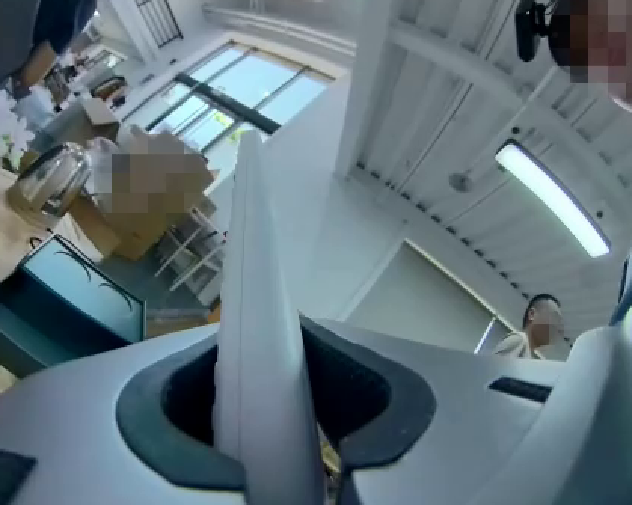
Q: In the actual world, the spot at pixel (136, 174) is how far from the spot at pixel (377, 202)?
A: 2.86 m
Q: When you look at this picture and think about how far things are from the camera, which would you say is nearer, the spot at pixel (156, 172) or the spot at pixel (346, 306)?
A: The spot at pixel (156, 172)
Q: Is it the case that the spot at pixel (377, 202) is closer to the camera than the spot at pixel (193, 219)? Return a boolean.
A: False
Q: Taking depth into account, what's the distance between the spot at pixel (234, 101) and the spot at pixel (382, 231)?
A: 3.64 m
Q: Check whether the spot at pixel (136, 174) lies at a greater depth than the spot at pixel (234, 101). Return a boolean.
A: False
